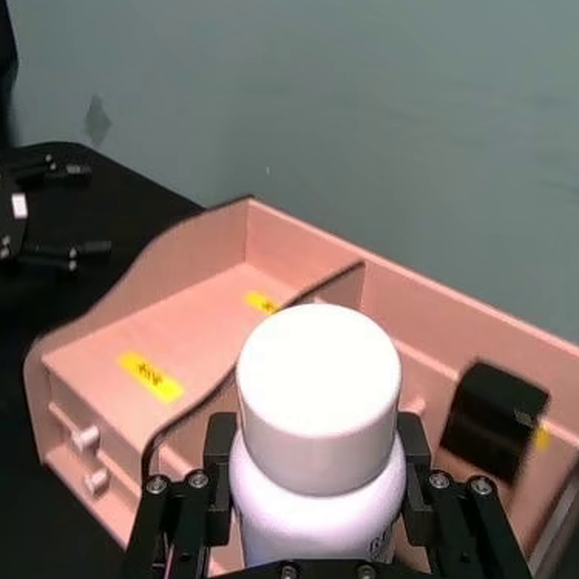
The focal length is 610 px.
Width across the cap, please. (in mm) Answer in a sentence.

The true width of the cap is 31 millimetres.

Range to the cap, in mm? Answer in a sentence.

In camera coordinates, the cap has a depth of 124 millimetres.

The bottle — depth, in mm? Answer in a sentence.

The bottle sits 117 millimetres from the camera.

